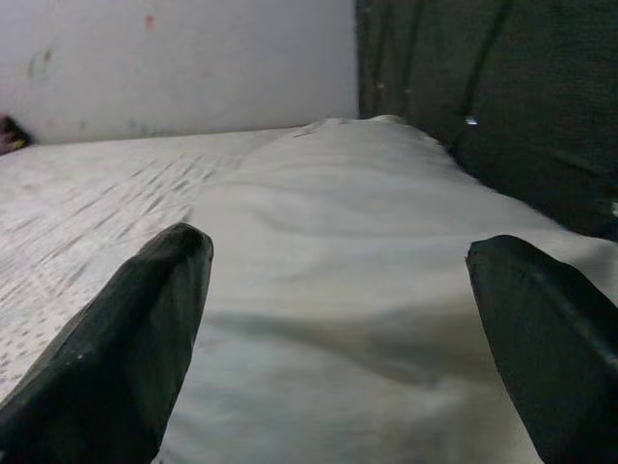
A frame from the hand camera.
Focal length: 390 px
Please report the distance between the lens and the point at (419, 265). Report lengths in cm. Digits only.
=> 17.6
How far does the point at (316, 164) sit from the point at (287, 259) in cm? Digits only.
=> 15.2
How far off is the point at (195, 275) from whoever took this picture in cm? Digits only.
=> 8.8
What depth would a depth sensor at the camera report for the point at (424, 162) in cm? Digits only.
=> 32.8
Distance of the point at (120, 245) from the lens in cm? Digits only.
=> 62.3
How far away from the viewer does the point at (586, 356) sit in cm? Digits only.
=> 6.2
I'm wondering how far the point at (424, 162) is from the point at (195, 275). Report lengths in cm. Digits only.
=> 27.6
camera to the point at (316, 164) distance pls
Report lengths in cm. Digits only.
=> 34.8
